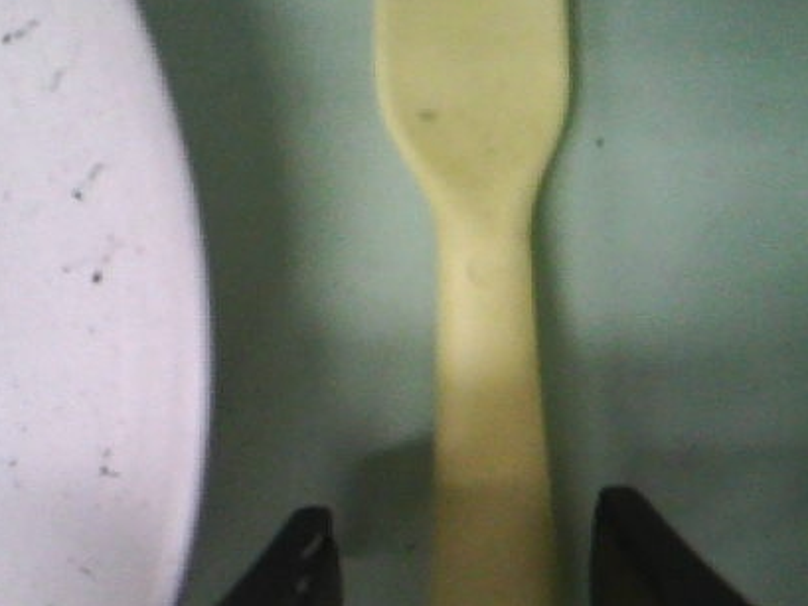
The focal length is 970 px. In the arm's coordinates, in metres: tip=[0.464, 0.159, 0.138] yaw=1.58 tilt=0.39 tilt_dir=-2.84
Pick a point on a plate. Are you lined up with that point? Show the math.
Plate: at (20, 289)
Where the gripper would land: (485, 563)
Offset right in the image ≈ -0.061 m
Offset up in the image ≈ 0.036 m
Image right, in the arm's axes = (cos(yaw), sin(yaw)) = (cos(1.58), sin(1.58)) = (-0.009, 1.000)
Image up, in the arm's axes = (-sin(yaw), cos(yaw)) = (-1.000, -0.009)
Move = offset right × image right + offset up × image up = -0.061 × (-0.009, 1.000) + 0.036 × (-1.000, -0.009) = (-0.035, -0.061) m
Goal = tip + move = (0.464, 0.159) + (-0.035, -0.061) = (0.429, 0.098) m
Distance to move = √((-0.035)² + (-0.061)²) = 0.070 m
Lined up (within 0.02 m)? 0.070 ≥ 0.02, so no
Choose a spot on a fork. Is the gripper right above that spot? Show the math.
Fork: at (469, 4)
Where the gripper would land: (485, 563)
Offset right in the image ≈ 0.000 m
Offset up in the image ≈ 0.070 m
Image right, in the arm's axes = (cos(yaw), sin(yaw)) = (cos(1.58), sin(1.58)) = (-0.009, 1.000)
Image up, in the arm's axes = (-sin(yaw), cos(yaw)) = (-1.000, -0.009)
Move = offset right × image right + offset up × image up = 0.000 × (-0.009, 1.000) + 0.070 × (-1.000, -0.009) = (-0.070, -0.001) m
Goal = tip + move = (0.464, 0.159) + (-0.070, -0.001) = (0.394, 0.158) m
Distance to move = √((-0.070)² + (-0.001)²) = 0.070 m
Lined up (within 0.02 m)? 0.070 ≥ 0.02, so no
